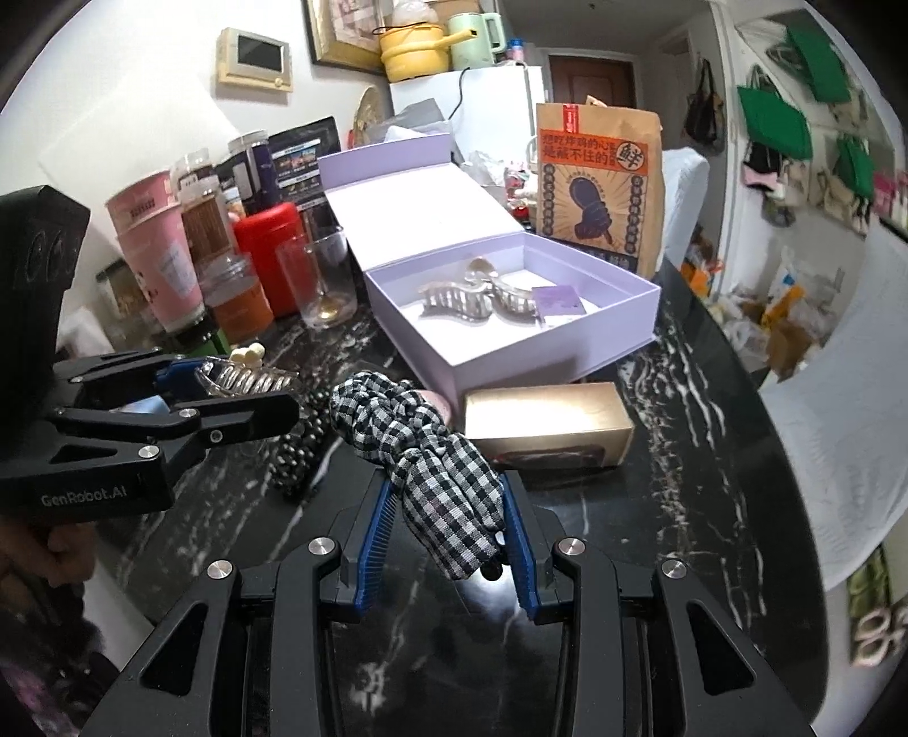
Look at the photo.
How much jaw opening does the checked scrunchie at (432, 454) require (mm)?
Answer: about 31 millimetres
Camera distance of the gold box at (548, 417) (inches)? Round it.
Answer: about 8 inches
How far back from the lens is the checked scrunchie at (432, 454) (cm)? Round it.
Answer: about 11 centimetres
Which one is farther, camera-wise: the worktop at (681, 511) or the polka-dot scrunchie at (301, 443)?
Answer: the polka-dot scrunchie
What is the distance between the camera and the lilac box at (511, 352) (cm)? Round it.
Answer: about 23 centimetres
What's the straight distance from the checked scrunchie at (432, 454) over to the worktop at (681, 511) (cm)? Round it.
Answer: about 17 centimetres
